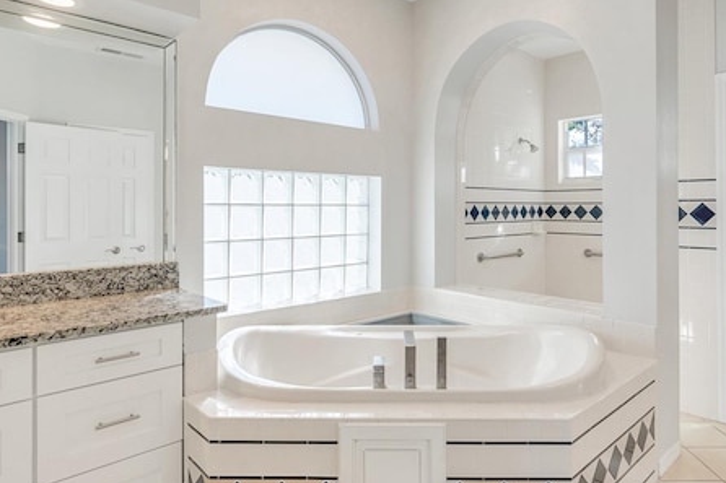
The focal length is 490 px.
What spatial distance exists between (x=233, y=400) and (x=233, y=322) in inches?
29.4

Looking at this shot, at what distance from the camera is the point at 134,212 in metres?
2.13

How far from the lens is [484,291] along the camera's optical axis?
2978 millimetres

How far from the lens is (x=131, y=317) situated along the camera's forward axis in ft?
5.65

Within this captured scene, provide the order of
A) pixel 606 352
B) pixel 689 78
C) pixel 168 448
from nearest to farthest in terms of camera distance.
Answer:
pixel 168 448
pixel 606 352
pixel 689 78

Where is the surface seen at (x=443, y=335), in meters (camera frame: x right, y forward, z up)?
(0.38, 2.30, -0.43)

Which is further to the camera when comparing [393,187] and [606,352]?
[393,187]

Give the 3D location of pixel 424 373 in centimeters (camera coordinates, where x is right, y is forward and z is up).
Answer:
(32, 254, -67)

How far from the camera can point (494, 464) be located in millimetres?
1618

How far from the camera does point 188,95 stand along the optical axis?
7.46ft

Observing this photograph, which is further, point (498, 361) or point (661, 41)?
point (498, 361)

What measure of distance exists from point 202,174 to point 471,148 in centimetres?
195

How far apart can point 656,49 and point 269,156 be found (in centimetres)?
193

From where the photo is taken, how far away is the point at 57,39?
75.5 inches

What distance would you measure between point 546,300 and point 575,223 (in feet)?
5.20

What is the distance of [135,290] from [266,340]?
60cm

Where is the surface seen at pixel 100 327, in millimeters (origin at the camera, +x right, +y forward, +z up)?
(-816, 1639, -263)

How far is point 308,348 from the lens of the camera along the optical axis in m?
2.43

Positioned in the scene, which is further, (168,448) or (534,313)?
(534,313)

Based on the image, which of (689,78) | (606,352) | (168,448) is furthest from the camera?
(689,78)

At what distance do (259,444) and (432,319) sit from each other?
5.33 ft

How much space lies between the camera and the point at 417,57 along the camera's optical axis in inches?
125

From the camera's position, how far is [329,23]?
276 centimetres
